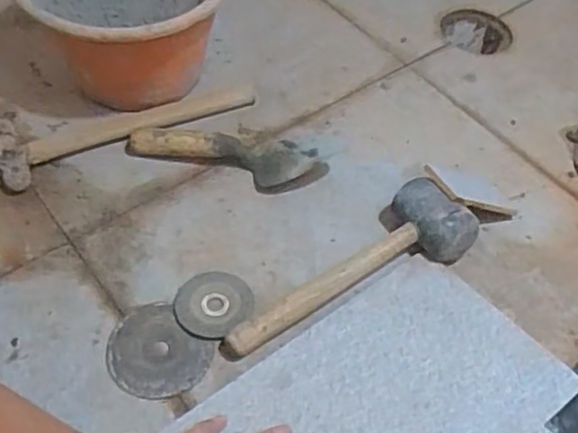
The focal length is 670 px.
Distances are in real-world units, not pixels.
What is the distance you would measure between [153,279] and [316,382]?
0.204 m

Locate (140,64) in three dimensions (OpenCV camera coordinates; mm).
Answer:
(-181, -186, 821)

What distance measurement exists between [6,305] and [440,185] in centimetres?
46.1

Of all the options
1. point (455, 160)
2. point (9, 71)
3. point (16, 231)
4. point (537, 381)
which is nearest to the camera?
point (537, 381)

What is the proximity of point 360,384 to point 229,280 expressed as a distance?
0.563 ft

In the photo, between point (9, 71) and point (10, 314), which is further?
point (9, 71)

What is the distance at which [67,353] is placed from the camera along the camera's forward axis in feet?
2.110

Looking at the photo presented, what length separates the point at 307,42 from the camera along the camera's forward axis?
3.140 feet

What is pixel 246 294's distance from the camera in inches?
26.87

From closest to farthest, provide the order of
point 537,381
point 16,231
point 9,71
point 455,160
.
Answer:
point 537,381, point 16,231, point 455,160, point 9,71

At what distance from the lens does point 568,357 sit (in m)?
0.667

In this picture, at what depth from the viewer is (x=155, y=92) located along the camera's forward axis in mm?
833

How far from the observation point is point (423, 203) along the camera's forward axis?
0.703m

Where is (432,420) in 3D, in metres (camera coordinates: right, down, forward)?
(0.126, 0.179, 0.588)

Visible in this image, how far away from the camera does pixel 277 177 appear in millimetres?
768

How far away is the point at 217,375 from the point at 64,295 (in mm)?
183

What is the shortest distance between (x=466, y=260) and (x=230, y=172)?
0.287m

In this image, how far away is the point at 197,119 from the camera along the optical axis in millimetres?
845

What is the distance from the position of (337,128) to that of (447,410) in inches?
15.26

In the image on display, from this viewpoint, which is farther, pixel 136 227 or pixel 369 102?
pixel 369 102

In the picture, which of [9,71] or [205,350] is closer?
[205,350]

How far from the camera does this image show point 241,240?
2.403ft

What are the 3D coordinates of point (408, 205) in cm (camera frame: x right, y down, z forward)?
(12.6, -1.2, 70.9)
